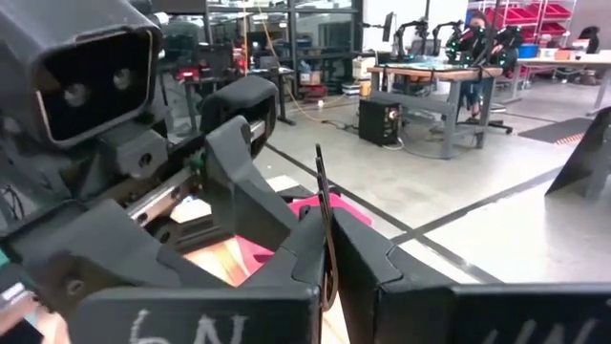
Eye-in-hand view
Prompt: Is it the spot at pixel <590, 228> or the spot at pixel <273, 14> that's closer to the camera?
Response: spot at pixel <590, 228>

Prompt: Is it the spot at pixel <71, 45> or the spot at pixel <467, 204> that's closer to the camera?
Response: spot at pixel <71, 45>

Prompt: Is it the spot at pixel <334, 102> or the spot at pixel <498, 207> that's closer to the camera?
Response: spot at pixel <498, 207>

